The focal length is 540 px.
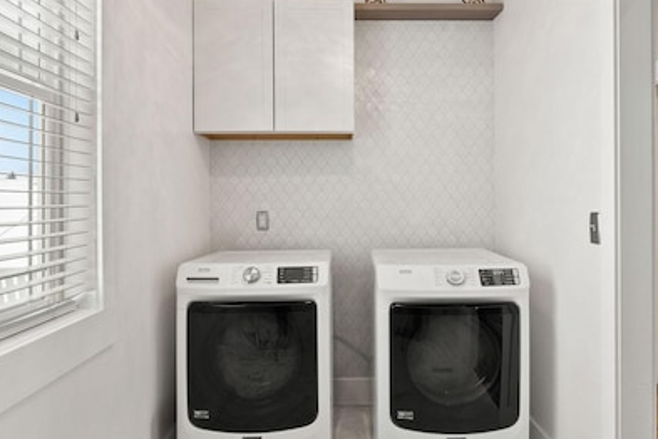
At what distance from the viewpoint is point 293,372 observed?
2270mm

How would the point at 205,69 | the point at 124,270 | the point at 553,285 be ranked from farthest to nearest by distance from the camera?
the point at 205,69 > the point at 553,285 > the point at 124,270

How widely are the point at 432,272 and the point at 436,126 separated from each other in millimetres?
1165

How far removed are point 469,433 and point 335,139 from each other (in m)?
1.69

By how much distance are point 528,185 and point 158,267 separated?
172cm

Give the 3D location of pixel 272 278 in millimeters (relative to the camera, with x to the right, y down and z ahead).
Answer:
(-231, 244, 2257)

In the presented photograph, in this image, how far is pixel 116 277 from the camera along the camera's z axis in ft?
6.07

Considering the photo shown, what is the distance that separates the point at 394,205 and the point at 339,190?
1.09ft

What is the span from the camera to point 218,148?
10.3 feet

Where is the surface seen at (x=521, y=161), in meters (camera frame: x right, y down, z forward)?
(0.96, -0.29, 2.63)

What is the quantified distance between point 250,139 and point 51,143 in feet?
5.10

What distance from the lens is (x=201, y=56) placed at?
9.07 feet

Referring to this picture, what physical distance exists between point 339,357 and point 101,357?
166cm

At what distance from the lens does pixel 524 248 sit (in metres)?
2.61

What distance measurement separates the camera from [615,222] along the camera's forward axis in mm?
1721

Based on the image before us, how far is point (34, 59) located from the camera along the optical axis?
150 cm

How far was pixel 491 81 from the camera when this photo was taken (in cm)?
309

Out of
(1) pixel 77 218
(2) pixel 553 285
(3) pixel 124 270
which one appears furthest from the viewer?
(2) pixel 553 285

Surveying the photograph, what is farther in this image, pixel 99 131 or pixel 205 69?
pixel 205 69

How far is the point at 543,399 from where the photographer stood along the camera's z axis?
2439mm

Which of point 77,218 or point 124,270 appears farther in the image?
point 124,270

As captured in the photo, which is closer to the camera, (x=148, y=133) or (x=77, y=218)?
(x=77, y=218)

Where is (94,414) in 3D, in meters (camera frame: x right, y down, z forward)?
(-0.72, 0.60, 1.72)
